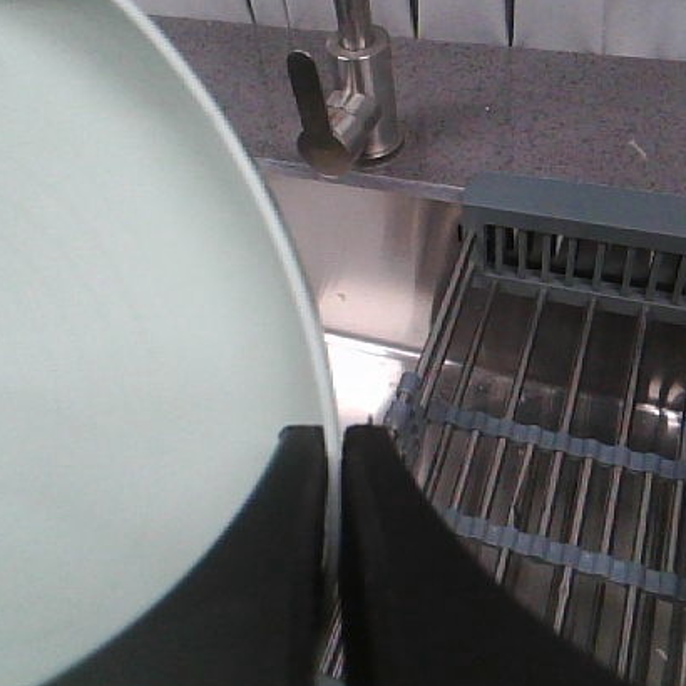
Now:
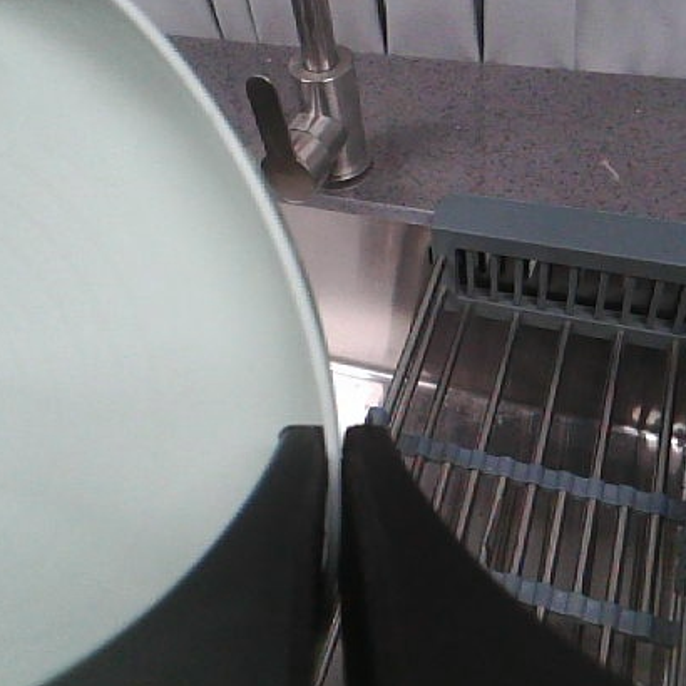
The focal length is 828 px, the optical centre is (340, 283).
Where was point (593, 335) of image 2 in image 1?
[618, 311]
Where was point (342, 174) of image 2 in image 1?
[374, 152]
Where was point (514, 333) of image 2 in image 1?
[540, 309]
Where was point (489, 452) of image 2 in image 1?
[517, 421]
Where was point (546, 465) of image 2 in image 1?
[573, 434]
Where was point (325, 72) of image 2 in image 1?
[361, 50]
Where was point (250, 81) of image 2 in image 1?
[291, 56]
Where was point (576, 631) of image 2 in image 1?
[599, 592]
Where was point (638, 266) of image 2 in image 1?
[665, 241]
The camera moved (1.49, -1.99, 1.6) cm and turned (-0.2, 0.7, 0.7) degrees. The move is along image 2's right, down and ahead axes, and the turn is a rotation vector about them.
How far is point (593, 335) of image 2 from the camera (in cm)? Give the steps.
Same point in image 1: (618, 311)
Lens distortion: small
With the camera's turn undone = (618, 311) rotated by (0.2, -0.7, -0.7) degrees = (607, 305)
Parallax in y = 305 − 335 = -30 px
Pixels from centre = 305 − 283 = 22 px
Depth = (focal length × move down − pixels from centre × move ahead) ÷ parallax = (828 × (-1.99) − 22 × 1.6) ÷ (-30) = (-1647.72 − 35.2) ÷ (-30) = -1682.92 ÷ (-30) = 56.1 cm
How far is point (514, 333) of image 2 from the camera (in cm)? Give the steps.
Same point in image 1: (540, 309)
Lens distortion: small
With the camera's turn undone = (540, 309) rotated by (0.2, -0.7, -0.7) degrees = (530, 304)
Parallax in y = 304 − 333 = -29 px
Pixels from centre = 304 − 283 = 21 px
Depth = (focal length × move down − pixels from centre × move ahead) ÷ parallax = (828 × (-1.99) − 21 × 1.6) ÷ (-29) = (-1647.72 − 33.6) ÷ (-29) = -1681.32 ÷ (-29) = 58.0 cm
